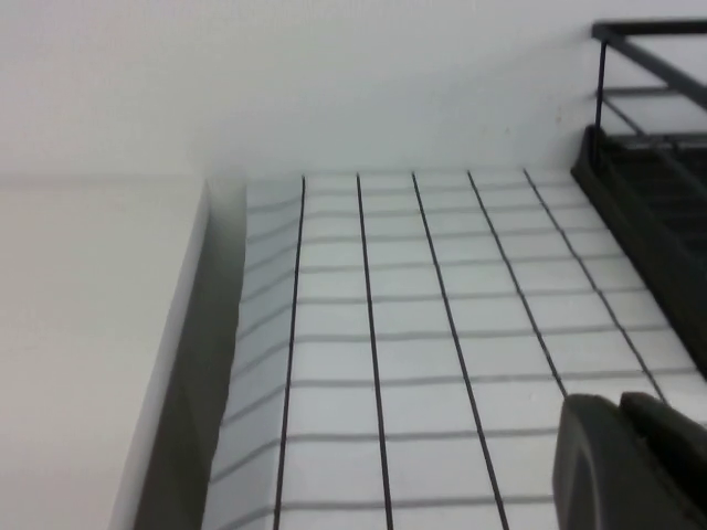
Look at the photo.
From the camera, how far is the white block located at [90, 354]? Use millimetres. Roughly 425 mm
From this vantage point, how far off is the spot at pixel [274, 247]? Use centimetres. Roughly 54 cm
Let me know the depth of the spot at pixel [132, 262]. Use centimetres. Roughly 52 cm
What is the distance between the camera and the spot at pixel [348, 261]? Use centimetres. Roughly 52 cm
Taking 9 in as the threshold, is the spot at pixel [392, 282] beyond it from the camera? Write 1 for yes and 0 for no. 1
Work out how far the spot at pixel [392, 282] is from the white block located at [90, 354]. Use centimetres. Roughly 21 cm
